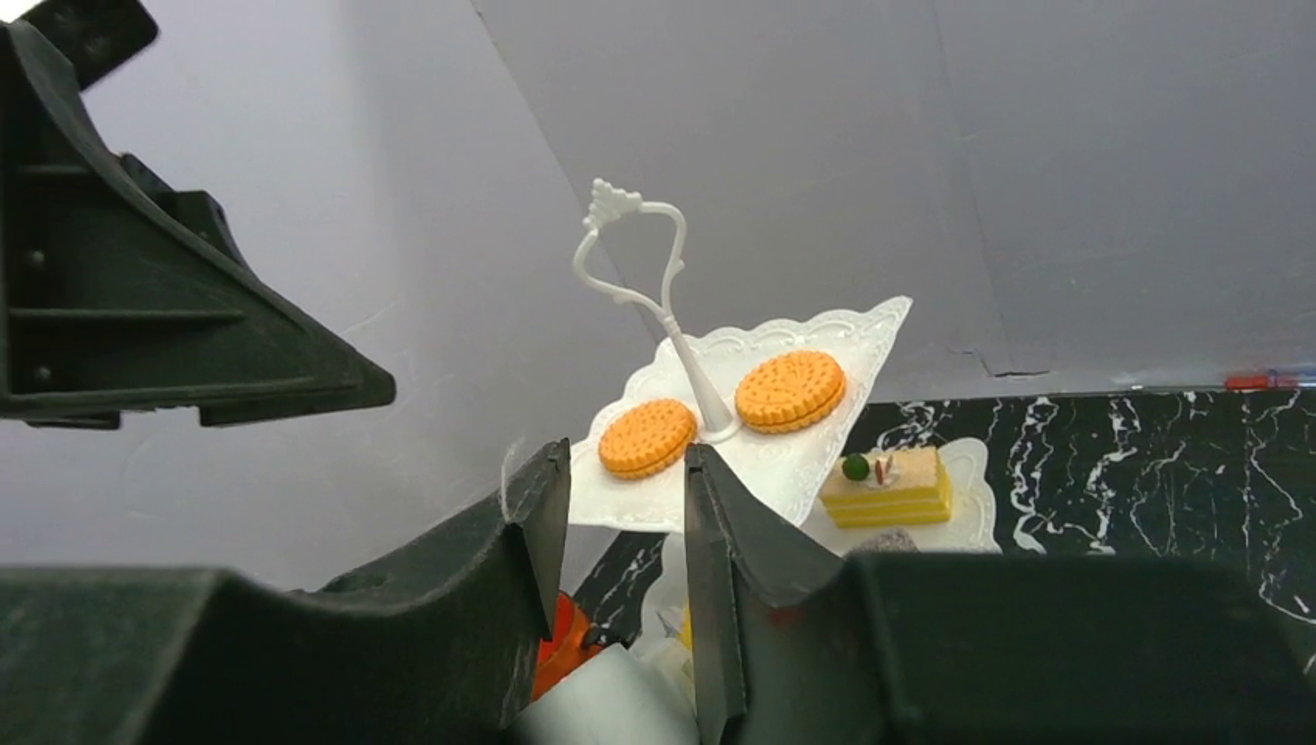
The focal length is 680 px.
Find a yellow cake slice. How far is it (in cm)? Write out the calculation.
Pixel: (902, 492)
Edge pixels: (882, 452), (889, 525)
Size in pixels = sqrt((889 - 882)^2 + (525 - 452)^2) = 73 px
Physical size ≈ 3.9 cm
Distance from the camera = focal length * physical size / size in pixels = 680 * 3.9 / 73 = 36.3 cm
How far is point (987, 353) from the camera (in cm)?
64.2
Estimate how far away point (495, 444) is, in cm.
67.8
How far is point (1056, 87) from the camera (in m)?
0.495
